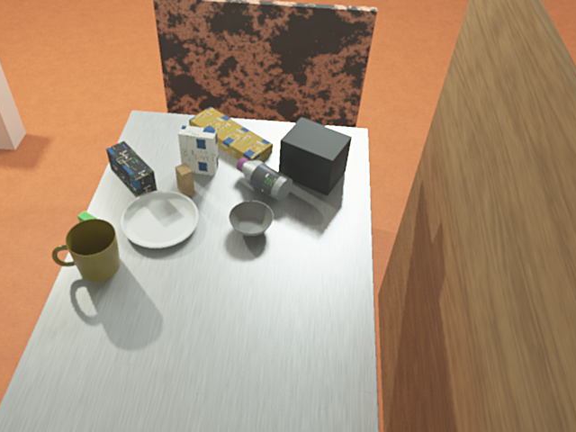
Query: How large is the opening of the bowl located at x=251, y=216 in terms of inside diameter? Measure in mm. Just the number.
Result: 85
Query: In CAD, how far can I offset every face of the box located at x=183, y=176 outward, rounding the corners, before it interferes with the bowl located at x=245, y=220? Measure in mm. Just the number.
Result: 108
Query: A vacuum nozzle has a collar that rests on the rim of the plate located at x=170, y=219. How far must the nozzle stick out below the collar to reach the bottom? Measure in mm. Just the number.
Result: 11
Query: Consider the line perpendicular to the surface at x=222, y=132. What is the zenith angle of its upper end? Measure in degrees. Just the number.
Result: 0
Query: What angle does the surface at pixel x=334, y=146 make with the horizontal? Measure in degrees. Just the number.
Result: 0
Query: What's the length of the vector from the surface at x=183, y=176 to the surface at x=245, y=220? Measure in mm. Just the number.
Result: 152
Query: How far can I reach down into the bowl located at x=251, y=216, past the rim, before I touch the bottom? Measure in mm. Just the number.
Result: 27
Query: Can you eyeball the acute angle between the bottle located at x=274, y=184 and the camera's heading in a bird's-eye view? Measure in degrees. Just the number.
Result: 55
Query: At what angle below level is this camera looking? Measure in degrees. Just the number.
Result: 47
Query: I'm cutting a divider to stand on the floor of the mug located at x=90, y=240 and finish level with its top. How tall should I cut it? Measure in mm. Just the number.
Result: 78
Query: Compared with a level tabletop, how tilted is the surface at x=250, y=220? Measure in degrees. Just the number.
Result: 3
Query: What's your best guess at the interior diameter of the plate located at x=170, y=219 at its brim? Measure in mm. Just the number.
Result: 143
